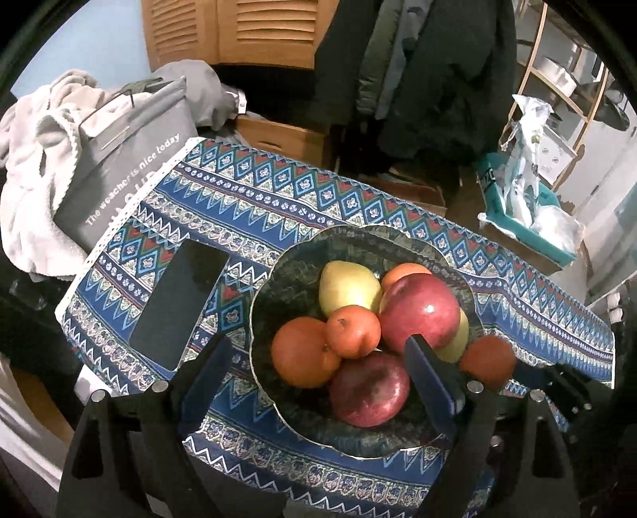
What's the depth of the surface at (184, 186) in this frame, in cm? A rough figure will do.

33 centimeters

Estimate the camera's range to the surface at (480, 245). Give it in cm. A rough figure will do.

32 centimeters

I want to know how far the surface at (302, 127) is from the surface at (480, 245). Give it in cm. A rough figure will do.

65 centimeters

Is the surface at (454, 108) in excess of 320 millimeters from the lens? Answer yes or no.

yes

